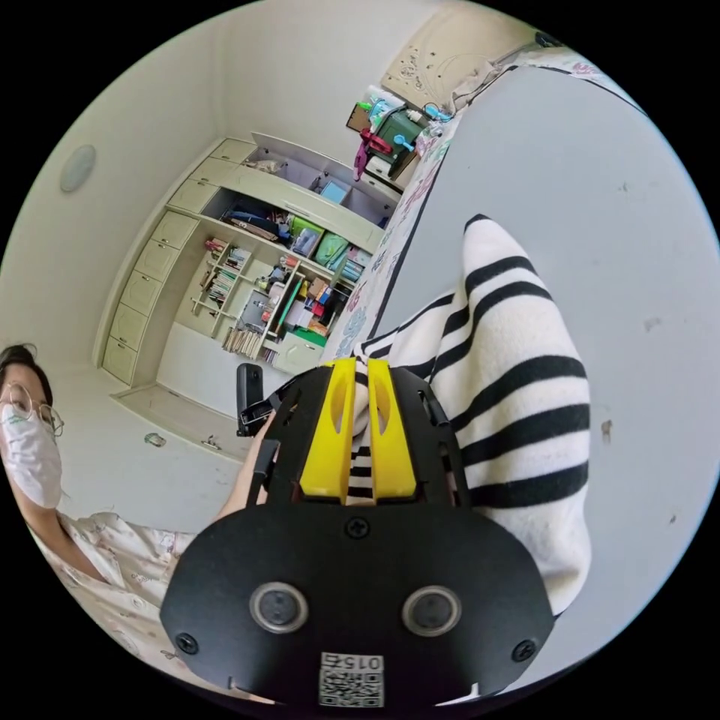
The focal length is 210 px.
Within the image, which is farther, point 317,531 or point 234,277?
point 234,277

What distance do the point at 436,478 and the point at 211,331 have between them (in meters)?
4.362

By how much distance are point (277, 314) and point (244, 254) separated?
1.369 m

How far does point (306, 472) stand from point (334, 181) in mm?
4300

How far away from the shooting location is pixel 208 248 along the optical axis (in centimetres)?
293.8

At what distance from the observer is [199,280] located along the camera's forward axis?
10.051 feet

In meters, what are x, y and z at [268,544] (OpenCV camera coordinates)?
(-0.023, 0.045, 0.039)

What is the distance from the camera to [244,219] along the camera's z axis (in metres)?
2.619

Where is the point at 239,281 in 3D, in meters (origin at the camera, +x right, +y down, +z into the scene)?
(-2.206, -1.524, 3.308)

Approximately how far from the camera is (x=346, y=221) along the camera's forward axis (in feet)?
9.776

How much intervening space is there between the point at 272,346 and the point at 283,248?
1.567 m

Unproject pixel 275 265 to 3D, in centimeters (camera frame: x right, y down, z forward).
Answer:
(-152.1, -177.8, 336.2)

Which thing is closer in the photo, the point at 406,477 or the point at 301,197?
the point at 406,477

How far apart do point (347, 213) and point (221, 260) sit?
2375 millimetres

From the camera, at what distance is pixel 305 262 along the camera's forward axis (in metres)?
3.020

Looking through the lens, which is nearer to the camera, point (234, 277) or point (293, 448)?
point (293, 448)

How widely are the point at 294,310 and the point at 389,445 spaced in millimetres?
3698

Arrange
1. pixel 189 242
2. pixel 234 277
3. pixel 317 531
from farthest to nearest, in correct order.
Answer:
pixel 234 277 > pixel 189 242 > pixel 317 531

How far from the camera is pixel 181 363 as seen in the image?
3.188 metres

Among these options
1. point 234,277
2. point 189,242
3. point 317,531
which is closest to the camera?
point 317,531

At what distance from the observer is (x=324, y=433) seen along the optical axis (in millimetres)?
77

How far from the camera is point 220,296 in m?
3.223

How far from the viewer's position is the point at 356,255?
3272 millimetres
